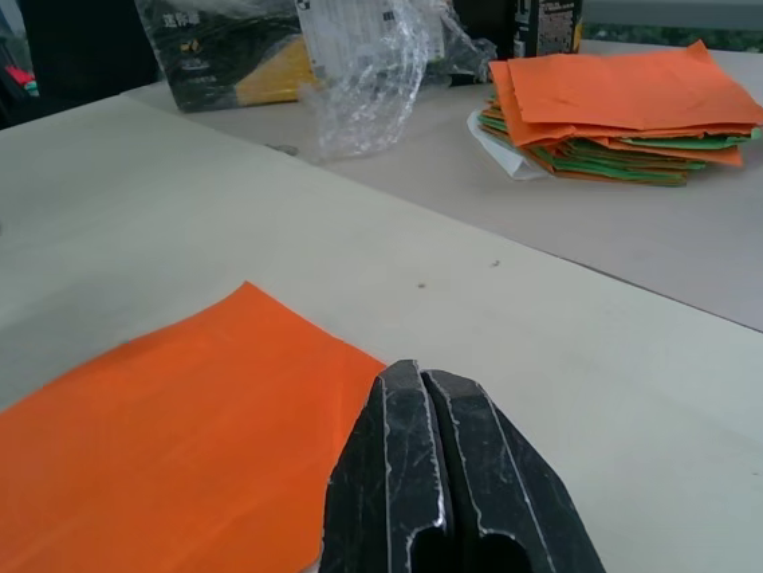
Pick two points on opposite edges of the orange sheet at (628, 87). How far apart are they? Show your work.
Actual size ≈ 15.0 cm
Endpoints: (516, 93), (735, 83)
Size in the image = √((735 − 516)² + (93 − 83)²) = 219 px
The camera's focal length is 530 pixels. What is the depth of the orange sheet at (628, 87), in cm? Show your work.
Depth = focal length × actual size / size in the image = 530 × 15.0 / 219 = 36.3 cm
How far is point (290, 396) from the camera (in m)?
0.213
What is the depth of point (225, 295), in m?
0.277
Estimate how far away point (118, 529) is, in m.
0.174
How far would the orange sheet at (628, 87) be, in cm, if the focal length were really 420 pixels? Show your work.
Depth = focal length × actual size / size in the image = 420 × 15.0 / 219 = 28.8 cm
